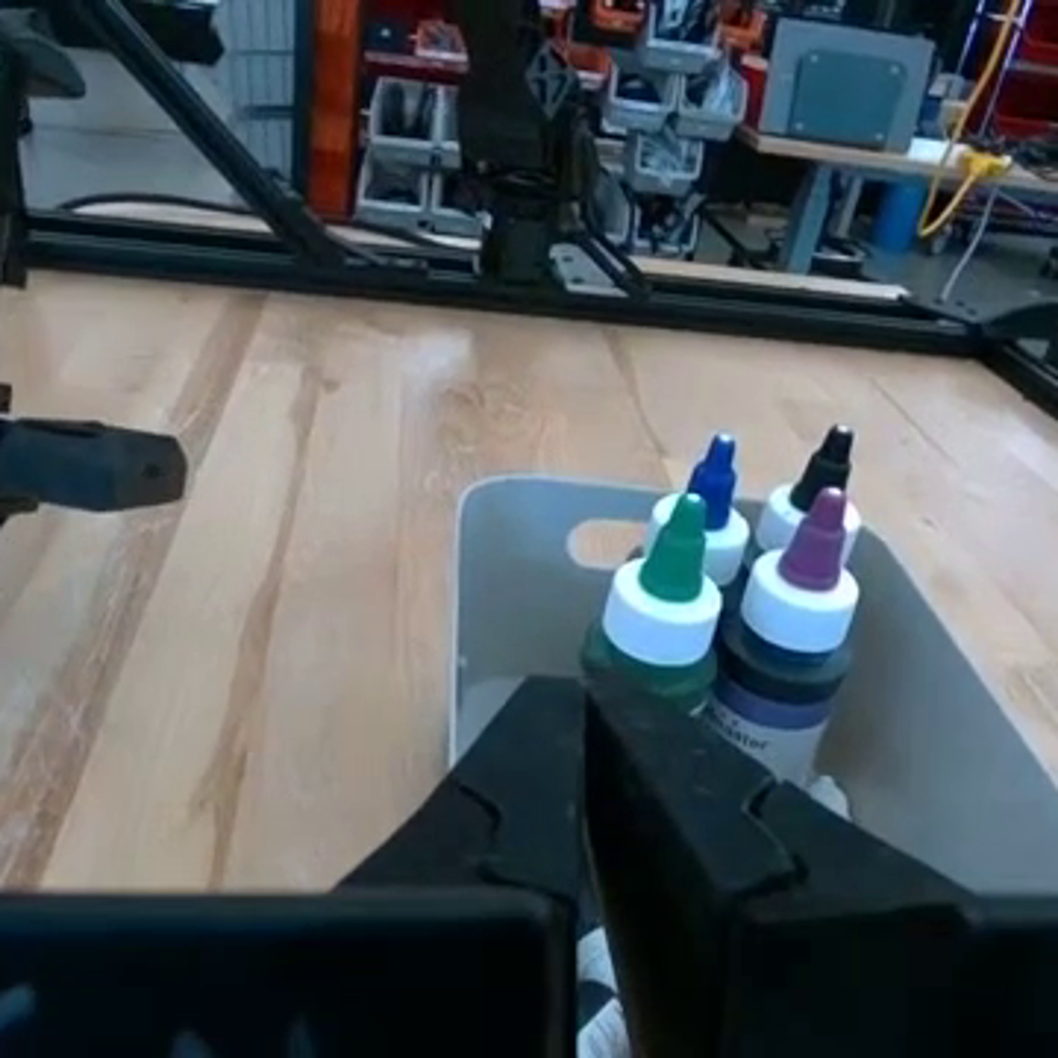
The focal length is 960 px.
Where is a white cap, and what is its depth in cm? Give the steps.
Position in the image: (662, 633)
Edges: (605, 602), (716, 630)
Span in pixels = sqrt((716 - 605)^2 + (630 - 602)^2) = 114 px
Physical span ≈ 2.8 cm
Distance from the camera = focal length * physical span / span in pixels = 960 * 2.8 / 114 = 23.6 cm
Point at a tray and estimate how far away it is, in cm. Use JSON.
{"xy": [936, 768], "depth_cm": 25.8}
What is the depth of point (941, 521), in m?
0.492
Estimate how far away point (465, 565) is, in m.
0.308
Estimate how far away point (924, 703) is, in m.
0.268
